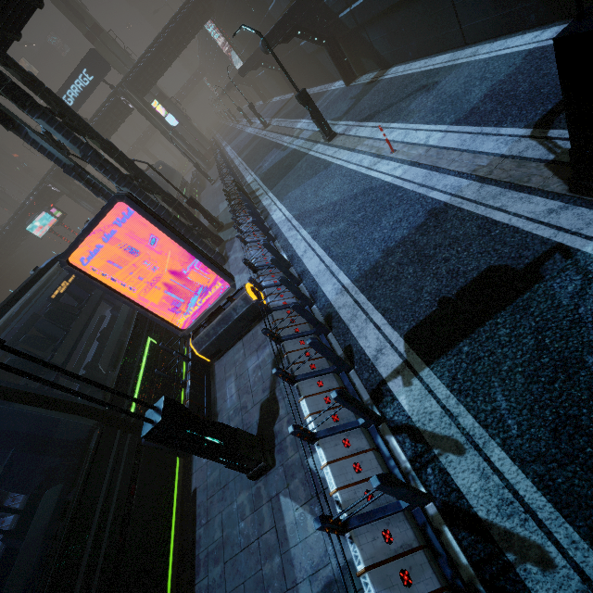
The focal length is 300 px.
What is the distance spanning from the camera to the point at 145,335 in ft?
32.4

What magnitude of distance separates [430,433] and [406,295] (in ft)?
8.75

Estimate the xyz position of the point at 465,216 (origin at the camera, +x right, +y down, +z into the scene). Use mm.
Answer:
(3538, -1677, 6203)

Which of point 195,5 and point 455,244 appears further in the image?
point 195,5

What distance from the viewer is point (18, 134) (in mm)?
9977

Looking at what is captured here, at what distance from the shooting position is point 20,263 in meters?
39.5

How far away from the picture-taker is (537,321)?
422cm

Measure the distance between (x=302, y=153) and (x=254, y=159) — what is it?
357 inches

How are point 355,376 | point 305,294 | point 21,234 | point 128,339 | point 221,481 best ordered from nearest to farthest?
point 355,376
point 221,481
point 305,294
point 128,339
point 21,234

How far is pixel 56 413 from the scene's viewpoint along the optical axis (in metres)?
6.18

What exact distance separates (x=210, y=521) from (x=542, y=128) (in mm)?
10572

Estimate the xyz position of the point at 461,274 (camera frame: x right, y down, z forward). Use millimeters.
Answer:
(3044, -401, 5457)

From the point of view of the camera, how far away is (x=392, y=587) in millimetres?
3107

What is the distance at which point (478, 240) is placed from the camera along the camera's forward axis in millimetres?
5652

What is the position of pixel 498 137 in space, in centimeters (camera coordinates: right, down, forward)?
(472, -372, 695)

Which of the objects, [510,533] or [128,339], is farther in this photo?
[128,339]

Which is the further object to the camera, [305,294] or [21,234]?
[21,234]

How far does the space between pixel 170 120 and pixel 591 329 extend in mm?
42240

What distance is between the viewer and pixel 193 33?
3183 cm

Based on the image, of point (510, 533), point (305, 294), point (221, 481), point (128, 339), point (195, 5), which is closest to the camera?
point (510, 533)

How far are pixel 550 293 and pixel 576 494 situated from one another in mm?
2568

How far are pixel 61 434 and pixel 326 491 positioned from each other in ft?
19.0

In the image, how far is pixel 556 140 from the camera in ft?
19.1
